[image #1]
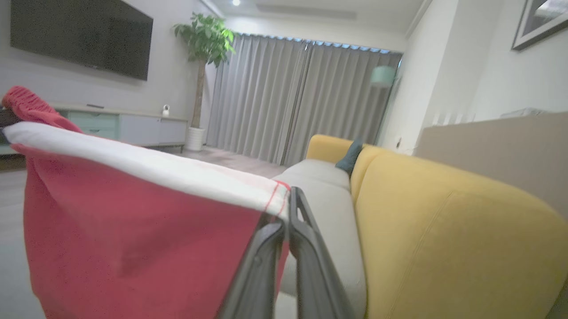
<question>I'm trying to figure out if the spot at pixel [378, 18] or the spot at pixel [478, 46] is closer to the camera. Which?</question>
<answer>the spot at pixel [478, 46]</answer>
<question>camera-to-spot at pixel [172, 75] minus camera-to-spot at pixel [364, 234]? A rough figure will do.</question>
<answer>2.2 meters</answer>
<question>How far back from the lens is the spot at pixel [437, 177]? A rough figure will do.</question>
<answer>0.5 meters</answer>
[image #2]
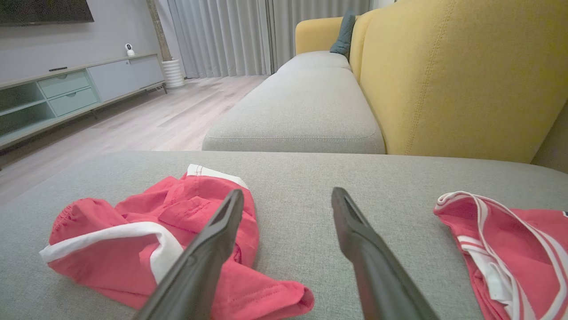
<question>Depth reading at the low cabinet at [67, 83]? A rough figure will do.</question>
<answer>1.8 meters</answer>
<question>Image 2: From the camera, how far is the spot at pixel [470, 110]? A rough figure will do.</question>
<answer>0.4 meters</answer>
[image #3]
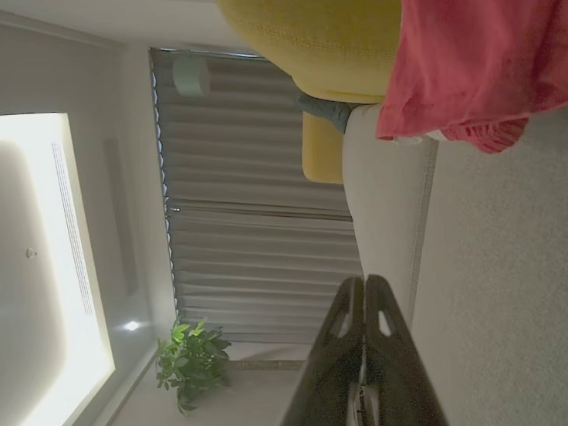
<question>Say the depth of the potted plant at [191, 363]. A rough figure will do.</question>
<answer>3.7 meters</answer>
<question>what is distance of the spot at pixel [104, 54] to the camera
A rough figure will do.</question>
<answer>3.7 meters</answer>
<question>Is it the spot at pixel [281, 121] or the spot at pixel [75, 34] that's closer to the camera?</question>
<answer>the spot at pixel [75, 34]</answer>
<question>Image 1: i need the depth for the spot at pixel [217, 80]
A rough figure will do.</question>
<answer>4.0 meters</answer>
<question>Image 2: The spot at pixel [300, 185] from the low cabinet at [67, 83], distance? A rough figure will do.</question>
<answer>2.5 meters</answer>
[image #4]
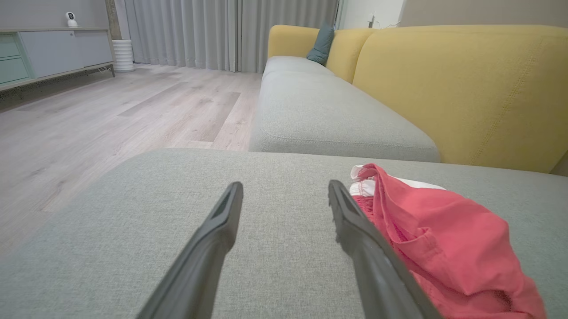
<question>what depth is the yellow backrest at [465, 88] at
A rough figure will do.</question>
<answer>0.6 meters</answer>
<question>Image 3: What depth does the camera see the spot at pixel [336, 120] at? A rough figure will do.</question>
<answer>2.5 meters</answer>
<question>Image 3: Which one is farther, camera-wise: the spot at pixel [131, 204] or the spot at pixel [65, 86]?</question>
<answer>the spot at pixel [131, 204]</answer>
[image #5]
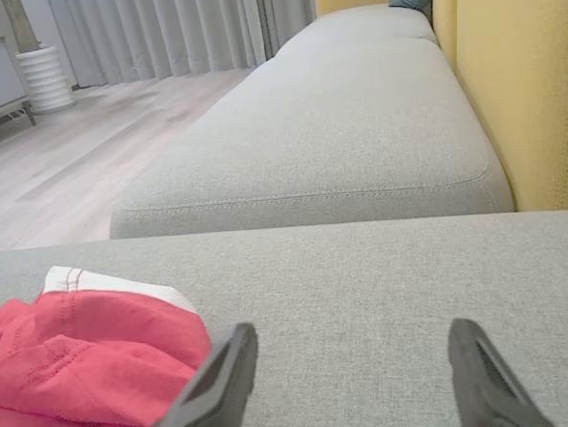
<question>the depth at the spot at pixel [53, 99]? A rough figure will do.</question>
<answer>3.4 meters</answer>
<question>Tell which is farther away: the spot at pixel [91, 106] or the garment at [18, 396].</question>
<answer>the spot at pixel [91, 106]</answer>
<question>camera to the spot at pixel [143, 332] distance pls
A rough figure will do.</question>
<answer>0.3 meters</answer>
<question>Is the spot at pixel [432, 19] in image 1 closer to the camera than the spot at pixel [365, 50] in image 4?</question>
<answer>nope</answer>
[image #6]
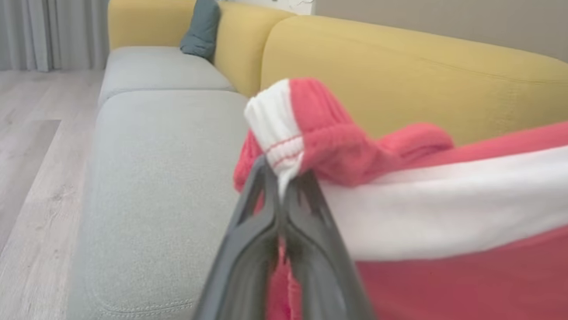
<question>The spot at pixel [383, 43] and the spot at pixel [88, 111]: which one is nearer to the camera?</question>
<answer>the spot at pixel [383, 43]</answer>
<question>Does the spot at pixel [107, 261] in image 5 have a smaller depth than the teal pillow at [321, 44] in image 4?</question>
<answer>yep</answer>
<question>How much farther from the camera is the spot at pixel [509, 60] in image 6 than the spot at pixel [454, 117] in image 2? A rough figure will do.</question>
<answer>0.2 meters</answer>
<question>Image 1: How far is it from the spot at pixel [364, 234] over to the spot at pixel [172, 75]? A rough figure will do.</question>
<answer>3.3 meters</answer>
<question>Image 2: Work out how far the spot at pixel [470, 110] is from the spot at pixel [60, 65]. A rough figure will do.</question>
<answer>3.1 meters</answer>
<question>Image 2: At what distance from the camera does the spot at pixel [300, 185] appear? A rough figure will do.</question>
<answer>0.3 meters</answer>
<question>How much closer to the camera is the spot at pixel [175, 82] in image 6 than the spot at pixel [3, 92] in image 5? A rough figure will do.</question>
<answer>1.4 meters</answer>
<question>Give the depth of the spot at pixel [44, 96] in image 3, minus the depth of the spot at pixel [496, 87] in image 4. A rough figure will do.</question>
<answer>2.5 meters</answer>
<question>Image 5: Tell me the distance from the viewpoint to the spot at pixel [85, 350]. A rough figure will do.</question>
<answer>0.2 meters</answer>
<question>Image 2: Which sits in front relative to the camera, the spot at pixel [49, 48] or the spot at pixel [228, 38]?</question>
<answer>the spot at pixel [49, 48]</answer>
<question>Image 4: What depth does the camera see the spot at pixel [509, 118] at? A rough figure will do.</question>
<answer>0.5 meters</answer>
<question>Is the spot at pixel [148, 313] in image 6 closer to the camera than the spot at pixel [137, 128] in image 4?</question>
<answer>yep</answer>
